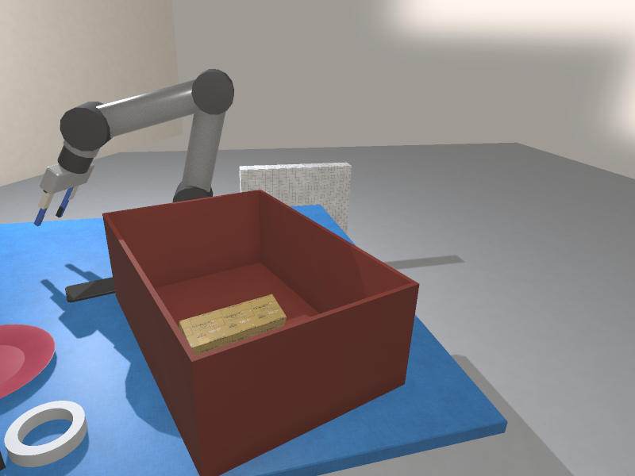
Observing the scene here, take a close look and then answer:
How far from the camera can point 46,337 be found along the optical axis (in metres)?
0.923

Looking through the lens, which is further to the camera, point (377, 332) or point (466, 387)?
point (466, 387)

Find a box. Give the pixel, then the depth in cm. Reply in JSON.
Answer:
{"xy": [232, 324], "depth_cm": 89.0}

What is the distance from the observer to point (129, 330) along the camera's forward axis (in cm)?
98.2

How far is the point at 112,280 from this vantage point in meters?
1.162

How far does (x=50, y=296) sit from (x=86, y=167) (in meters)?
0.335

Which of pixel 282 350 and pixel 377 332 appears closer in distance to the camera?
pixel 282 350

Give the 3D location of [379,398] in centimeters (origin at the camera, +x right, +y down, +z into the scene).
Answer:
(11.3, 29.4, 82.1)

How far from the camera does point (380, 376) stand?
31.67 inches

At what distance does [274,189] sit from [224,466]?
1707mm

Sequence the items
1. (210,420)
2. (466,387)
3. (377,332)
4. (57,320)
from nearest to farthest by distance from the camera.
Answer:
1. (210,420)
2. (377,332)
3. (466,387)
4. (57,320)

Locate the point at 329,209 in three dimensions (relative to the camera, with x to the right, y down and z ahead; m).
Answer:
(0.066, -0.155, 2.396)

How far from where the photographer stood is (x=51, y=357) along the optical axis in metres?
0.866

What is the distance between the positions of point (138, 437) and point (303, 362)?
0.302 metres

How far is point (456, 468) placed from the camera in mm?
1400

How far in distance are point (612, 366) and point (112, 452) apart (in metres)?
1.971

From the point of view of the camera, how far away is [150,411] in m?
0.773

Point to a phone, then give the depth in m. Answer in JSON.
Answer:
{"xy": [90, 289], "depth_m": 1.115}

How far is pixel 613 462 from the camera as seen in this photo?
1442 mm
